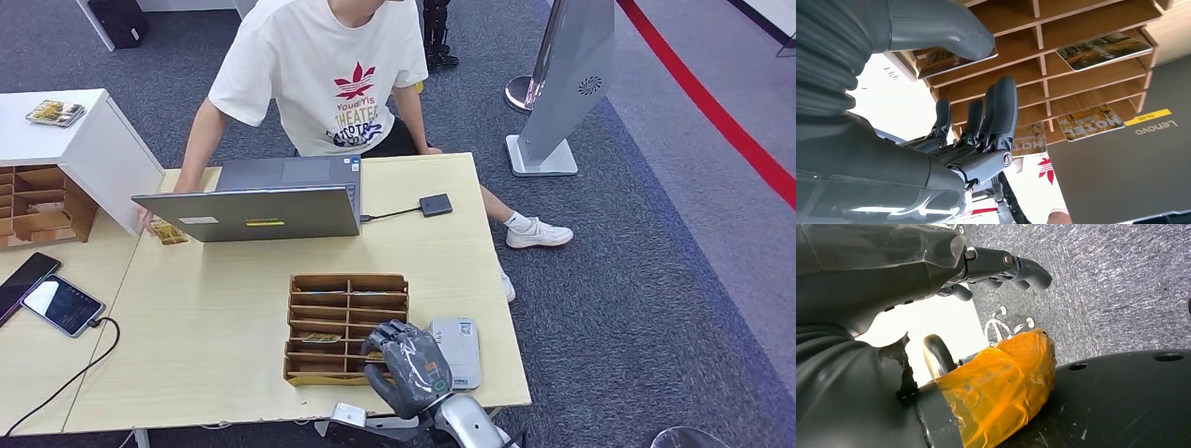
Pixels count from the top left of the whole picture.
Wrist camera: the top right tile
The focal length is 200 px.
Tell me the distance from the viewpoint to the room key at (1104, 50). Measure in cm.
14.5 cm.
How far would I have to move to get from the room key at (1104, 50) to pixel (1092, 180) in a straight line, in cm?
23.3 cm.
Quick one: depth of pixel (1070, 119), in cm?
20.9 cm.
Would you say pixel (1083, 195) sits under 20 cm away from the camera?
No.
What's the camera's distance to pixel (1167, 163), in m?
0.288 m.
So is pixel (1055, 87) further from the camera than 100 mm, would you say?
Yes.
